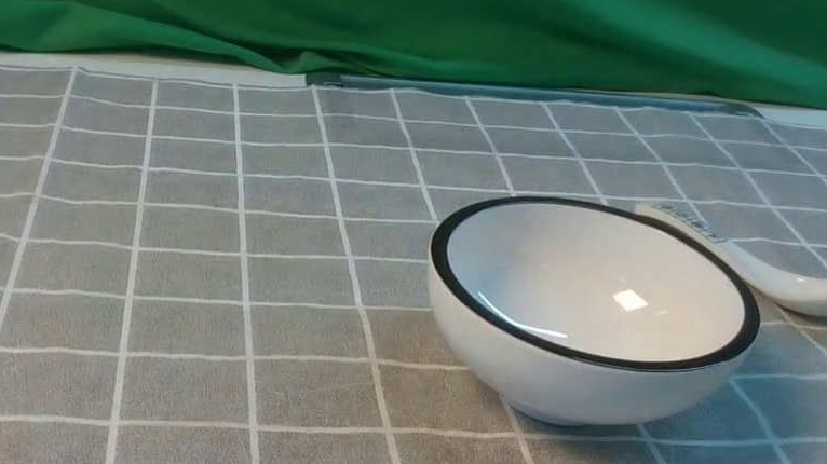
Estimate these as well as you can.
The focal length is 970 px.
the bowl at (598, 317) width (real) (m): 0.109
